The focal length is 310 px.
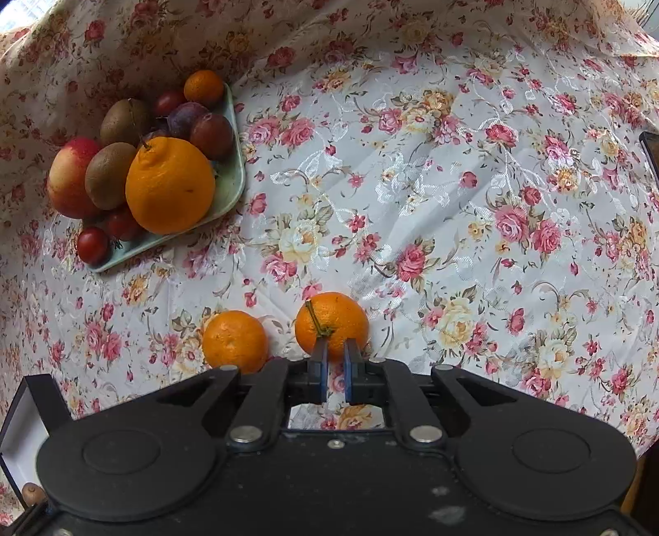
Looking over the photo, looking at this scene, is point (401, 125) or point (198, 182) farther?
point (401, 125)

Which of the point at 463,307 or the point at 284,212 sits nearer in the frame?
the point at 463,307

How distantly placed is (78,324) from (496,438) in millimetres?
337

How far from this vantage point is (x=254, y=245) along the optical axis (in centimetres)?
20.9

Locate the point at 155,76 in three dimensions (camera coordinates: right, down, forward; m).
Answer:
(-0.167, -0.177, 0.201)

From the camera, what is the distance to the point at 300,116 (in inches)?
8.82

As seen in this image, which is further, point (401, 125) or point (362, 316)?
point (401, 125)

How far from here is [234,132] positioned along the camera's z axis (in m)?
0.216

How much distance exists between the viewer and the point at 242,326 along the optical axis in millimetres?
174

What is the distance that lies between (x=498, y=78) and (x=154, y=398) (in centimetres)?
32.4

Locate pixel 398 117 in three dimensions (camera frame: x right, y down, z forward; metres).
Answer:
(0.046, -0.119, 0.215)

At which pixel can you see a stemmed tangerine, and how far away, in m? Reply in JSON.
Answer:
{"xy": [330, 324], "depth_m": 0.165}

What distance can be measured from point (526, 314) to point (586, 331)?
60 mm

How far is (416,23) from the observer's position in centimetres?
20.5

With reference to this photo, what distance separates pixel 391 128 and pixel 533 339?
186 mm

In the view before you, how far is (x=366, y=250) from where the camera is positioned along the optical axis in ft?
0.655

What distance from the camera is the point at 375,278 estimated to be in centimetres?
19.7

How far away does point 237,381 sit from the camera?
0.274 feet
